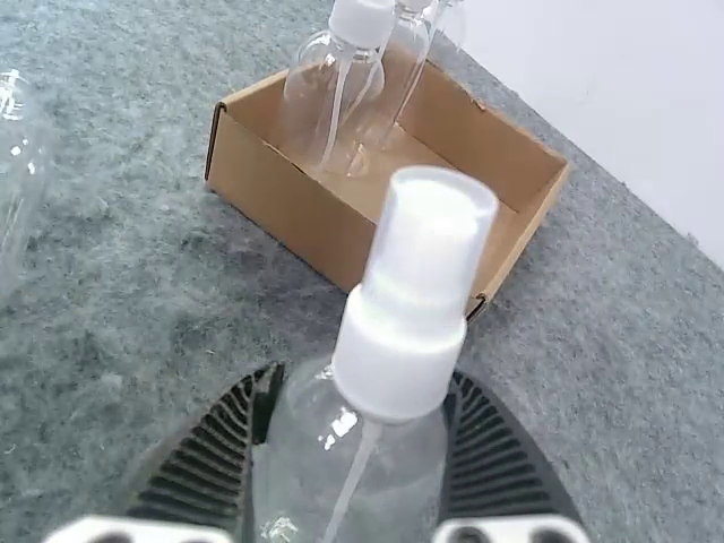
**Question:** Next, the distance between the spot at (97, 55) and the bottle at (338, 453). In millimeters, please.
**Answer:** 307 mm

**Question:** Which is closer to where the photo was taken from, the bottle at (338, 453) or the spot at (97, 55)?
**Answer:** the bottle at (338, 453)

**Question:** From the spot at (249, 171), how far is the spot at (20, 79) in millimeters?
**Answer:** 149 mm

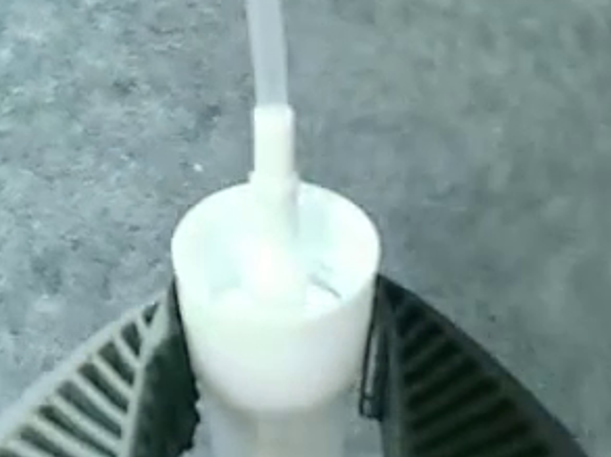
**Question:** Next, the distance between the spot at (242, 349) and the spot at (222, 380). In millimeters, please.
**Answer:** 7 mm

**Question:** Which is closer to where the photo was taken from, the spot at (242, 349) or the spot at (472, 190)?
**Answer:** the spot at (242, 349)

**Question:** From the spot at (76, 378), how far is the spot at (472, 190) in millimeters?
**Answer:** 115 mm

